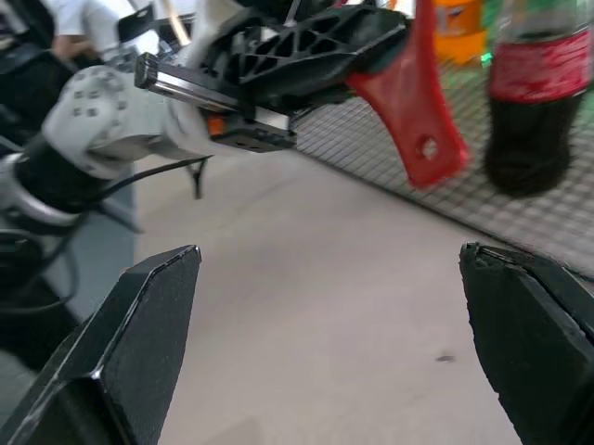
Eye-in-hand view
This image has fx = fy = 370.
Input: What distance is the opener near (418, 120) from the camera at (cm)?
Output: approx. 12.3 centimeters
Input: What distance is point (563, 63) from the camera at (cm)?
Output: approx. 20.0 centimeters
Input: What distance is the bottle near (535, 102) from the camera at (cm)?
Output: approx. 21.2 centimeters
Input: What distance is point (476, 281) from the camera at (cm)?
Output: approx. 9.0 centimeters
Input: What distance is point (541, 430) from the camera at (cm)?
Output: approx. 6.6 centimeters
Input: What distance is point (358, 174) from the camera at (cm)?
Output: approx. 32.8 centimeters
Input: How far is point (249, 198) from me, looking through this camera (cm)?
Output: approx. 36.1 centimeters
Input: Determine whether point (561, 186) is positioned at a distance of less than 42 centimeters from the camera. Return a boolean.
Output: true
